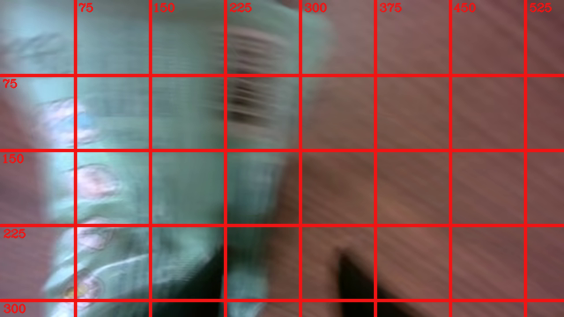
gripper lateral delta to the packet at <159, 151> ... 4.3 centimetres left
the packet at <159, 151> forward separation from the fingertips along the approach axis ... 2.2 centimetres
